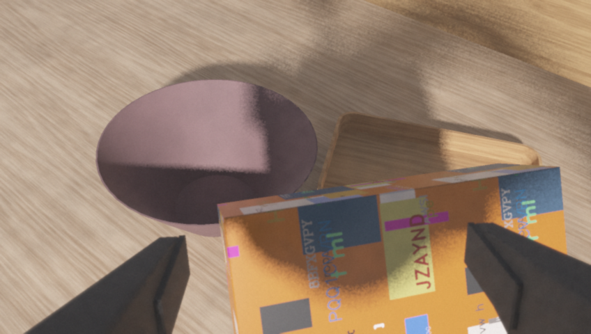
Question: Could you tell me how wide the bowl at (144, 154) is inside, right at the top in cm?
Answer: Around 16.0 centimeters.

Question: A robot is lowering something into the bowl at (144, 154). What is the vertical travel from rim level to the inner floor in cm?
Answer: Around 7.1 centimeters.

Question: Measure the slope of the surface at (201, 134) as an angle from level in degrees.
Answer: Around 57°.

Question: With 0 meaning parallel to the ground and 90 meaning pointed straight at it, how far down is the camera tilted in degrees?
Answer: Around 44°.

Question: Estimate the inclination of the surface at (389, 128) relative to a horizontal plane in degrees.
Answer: Around 90°.

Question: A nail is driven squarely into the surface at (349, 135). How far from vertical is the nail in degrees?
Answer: Around 0°.

